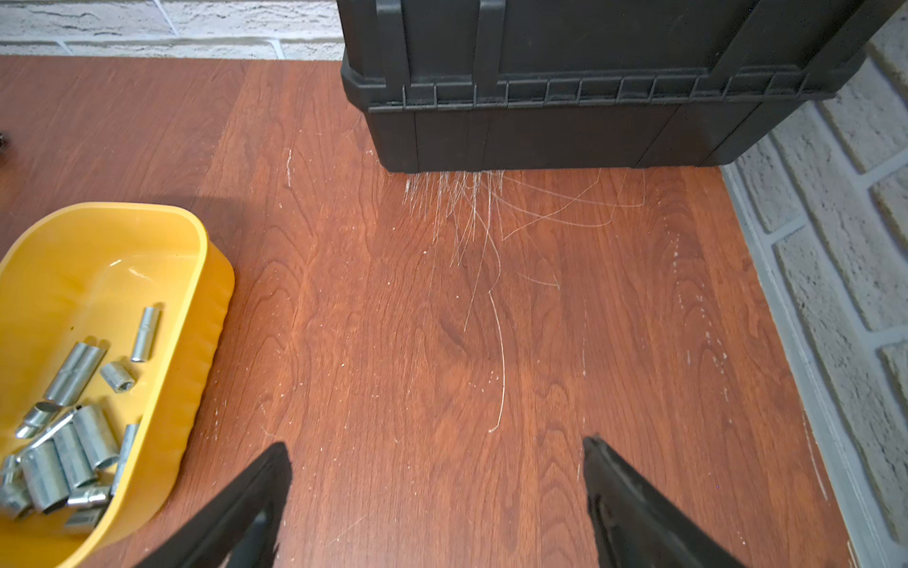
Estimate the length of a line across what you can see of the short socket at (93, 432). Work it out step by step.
Physical size ≈ 5.1 cm
Endpoints: (83, 407), (108, 466)
Apparent size = √((108 - 83)² + (466 - 407)²) = 64 px
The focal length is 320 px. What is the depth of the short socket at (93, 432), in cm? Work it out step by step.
Distance from the camera = focal length × physical size / apparent size = 320 × 5.1 / 64 = 25.5 cm
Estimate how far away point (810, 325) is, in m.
0.322
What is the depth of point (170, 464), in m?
0.232
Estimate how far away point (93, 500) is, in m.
0.237
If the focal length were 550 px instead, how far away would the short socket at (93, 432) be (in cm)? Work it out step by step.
Distance from the camera = focal length × physical size / apparent size = 550 × 5.1 / 64 = 43.8 cm
